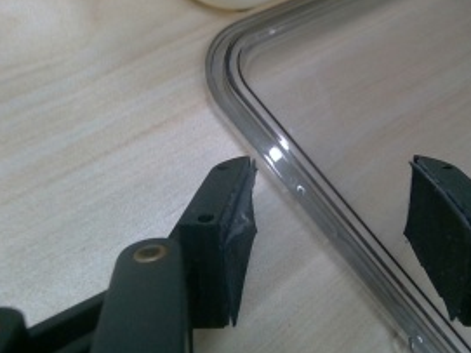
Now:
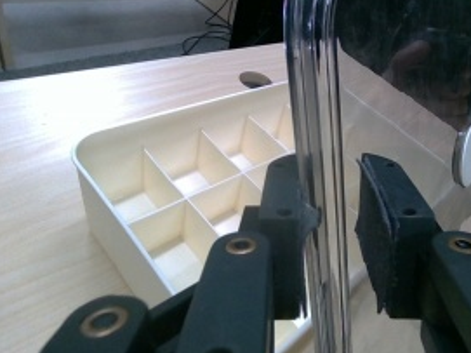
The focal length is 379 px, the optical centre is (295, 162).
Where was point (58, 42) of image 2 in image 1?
out of view
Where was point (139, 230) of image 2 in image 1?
out of view
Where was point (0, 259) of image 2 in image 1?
out of view
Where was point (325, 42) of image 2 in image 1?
moved
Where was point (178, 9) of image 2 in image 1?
out of view
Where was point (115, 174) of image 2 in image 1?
out of view
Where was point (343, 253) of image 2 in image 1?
moved
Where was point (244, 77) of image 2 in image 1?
out of view
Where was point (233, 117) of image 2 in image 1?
out of view
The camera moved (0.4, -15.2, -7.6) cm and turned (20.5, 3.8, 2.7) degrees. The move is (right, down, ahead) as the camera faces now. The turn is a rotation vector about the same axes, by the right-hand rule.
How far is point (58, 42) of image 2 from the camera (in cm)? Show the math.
In image 1: out of view, so can't triangulate
Estimated depth ≈ 151.3 cm
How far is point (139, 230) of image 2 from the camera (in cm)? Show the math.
In image 1: out of view, so can't triangulate
Estimated depth ≈ 26.9 cm
